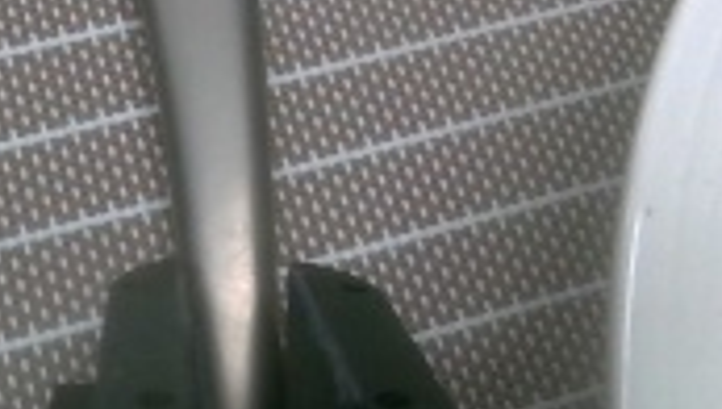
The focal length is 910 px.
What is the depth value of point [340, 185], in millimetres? 120 mm
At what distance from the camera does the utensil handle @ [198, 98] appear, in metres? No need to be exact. 0.10 m
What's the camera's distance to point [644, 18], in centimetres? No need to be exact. 14 cm
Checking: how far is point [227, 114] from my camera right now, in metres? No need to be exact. 0.10 m
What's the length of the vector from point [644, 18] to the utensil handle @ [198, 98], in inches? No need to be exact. 3 in
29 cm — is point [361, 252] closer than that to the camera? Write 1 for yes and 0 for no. 1
